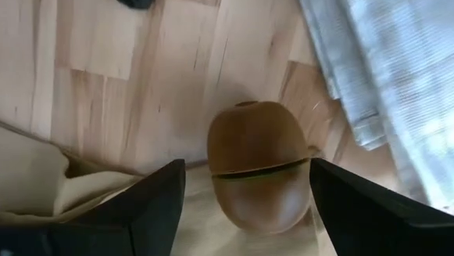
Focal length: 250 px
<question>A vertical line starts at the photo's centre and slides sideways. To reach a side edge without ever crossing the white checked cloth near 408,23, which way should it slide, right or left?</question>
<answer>left</answer>
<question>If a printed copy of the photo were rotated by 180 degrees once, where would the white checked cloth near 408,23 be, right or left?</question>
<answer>left</answer>
